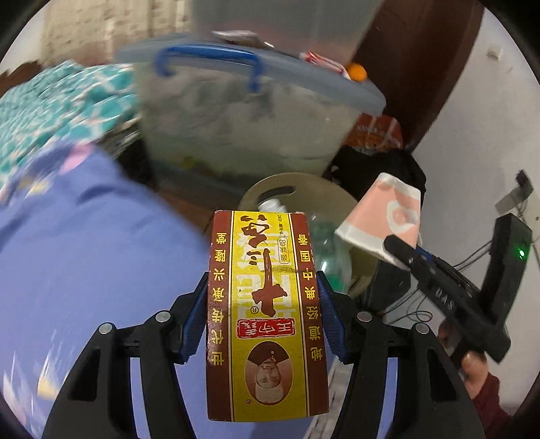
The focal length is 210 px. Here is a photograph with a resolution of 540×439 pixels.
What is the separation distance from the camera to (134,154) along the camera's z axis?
15.71 inches

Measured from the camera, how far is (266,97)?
23.8 centimetres

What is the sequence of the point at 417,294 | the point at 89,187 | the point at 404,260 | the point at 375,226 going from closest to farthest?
1. the point at 404,260
2. the point at 375,226
3. the point at 89,187
4. the point at 417,294

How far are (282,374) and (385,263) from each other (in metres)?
0.584

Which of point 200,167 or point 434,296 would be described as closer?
point 434,296

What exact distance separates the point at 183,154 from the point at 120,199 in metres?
0.193

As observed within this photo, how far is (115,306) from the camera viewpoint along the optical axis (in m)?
0.152

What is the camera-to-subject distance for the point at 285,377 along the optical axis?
75 millimetres

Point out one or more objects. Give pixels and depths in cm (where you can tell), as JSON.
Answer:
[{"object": "cup", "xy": [381, 220], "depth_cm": 18.2}, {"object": "blue bed cover", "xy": [84, 236]}]

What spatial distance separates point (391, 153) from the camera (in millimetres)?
663

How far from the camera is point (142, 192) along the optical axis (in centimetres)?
22.8

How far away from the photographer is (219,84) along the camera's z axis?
9.25 inches

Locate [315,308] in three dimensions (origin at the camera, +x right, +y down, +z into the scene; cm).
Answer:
(2.5, 4.0, 9.6)

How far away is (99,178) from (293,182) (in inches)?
12.02

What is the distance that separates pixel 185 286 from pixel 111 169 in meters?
0.217

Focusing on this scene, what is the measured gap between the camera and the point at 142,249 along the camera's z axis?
19.0 centimetres

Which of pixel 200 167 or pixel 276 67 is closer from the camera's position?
pixel 276 67

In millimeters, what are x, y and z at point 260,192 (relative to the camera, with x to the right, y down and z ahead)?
(-8, -53, 314)
